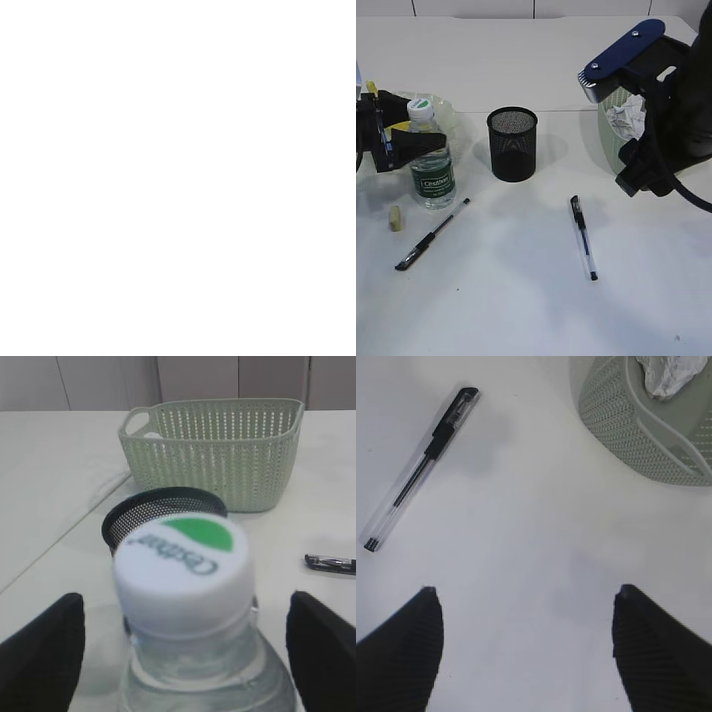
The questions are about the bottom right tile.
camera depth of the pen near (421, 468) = 27.9 centimeters.
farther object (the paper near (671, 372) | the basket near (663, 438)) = The paper.
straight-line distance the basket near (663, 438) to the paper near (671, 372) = 11.9 centimeters.
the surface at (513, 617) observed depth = 31.4 centimeters.
